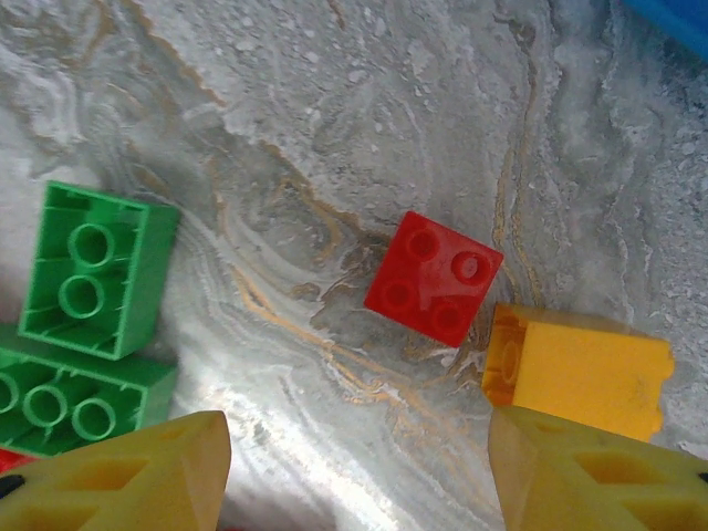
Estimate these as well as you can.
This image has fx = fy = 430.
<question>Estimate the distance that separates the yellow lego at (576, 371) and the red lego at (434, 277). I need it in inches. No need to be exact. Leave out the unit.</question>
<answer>2</answer>
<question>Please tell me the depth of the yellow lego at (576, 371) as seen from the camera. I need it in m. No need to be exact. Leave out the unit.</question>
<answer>0.12</answer>
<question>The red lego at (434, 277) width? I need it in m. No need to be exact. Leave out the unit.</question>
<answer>0.03</answer>
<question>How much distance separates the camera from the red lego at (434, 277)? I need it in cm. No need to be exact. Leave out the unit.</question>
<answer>13</answer>
